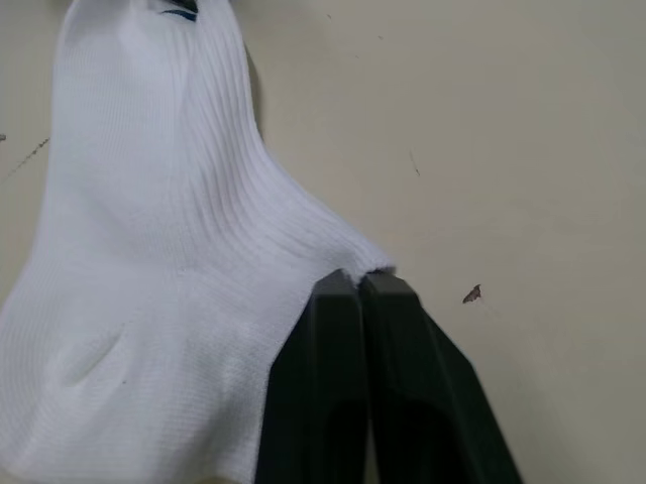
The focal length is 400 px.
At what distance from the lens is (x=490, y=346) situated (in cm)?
9.8

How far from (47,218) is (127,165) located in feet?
0.09

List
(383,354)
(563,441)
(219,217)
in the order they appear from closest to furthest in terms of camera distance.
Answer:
1. (383,354)
2. (563,441)
3. (219,217)

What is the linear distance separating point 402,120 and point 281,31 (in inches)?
2.90

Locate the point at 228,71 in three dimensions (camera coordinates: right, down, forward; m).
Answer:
(-0.032, -0.058, 0.134)

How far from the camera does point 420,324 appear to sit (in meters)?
0.07

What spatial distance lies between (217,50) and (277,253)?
0.08m

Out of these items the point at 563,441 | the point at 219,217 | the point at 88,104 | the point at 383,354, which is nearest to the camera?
the point at 383,354

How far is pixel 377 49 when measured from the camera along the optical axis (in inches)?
6.36

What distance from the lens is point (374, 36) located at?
16.7 cm

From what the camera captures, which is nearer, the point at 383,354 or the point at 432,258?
the point at 383,354

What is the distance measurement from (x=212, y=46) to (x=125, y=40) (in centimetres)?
4.4

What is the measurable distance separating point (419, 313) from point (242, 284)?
47 mm

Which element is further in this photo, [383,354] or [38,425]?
[38,425]

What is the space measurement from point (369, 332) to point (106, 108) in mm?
126

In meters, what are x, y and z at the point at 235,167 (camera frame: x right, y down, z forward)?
(-0.026, -0.021, 0.117)

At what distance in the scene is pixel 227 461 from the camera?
0.08 m

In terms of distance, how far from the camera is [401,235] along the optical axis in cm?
11.0

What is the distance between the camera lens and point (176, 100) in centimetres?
13.6

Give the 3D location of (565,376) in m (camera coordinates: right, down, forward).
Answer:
(0.059, 0.033, 0.094)

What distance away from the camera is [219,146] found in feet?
0.39

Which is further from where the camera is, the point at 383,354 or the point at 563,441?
the point at 563,441

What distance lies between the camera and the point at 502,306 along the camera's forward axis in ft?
0.34
